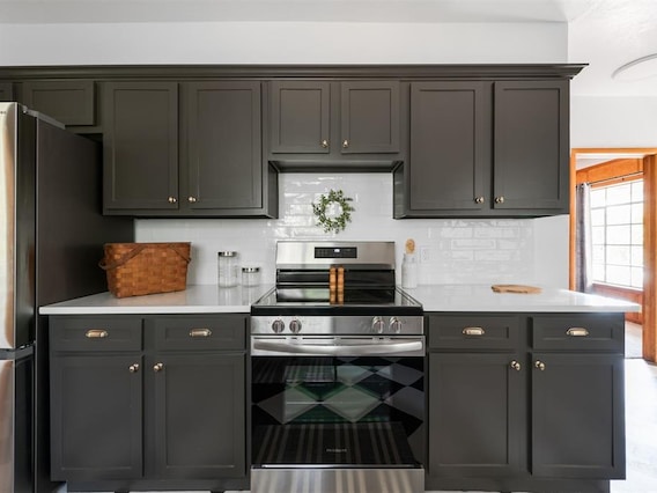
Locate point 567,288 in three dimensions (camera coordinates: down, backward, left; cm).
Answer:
(29, -239, -166)

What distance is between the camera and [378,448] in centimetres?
171

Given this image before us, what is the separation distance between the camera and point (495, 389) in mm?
1710

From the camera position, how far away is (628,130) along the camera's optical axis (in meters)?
3.56

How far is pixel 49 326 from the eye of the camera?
1715mm

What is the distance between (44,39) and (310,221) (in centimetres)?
224

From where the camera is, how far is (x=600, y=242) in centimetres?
592

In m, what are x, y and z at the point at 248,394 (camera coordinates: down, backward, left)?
(0.72, -1.72, 0.39)

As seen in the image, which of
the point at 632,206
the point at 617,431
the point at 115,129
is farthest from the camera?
the point at 632,206

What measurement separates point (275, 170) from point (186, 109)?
25.0 inches

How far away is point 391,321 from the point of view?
1.70 metres

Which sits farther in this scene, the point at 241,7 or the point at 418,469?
the point at 241,7

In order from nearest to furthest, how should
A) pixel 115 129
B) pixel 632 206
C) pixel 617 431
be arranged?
pixel 617 431 < pixel 115 129 < pixel 632 206

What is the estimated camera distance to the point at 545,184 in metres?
2.09

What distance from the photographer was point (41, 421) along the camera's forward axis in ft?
5.57

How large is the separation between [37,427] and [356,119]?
229cm

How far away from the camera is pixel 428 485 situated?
176 centimetres

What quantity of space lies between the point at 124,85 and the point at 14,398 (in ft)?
5.68

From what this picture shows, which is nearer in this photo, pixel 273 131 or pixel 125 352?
pixel 125 352

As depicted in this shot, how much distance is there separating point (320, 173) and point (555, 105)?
4.93 feet

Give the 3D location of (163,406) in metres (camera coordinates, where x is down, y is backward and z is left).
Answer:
(0.79, -1.72, 0.81)

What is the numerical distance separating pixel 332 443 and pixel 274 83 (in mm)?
2003

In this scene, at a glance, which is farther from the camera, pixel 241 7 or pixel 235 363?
pixel 241 7
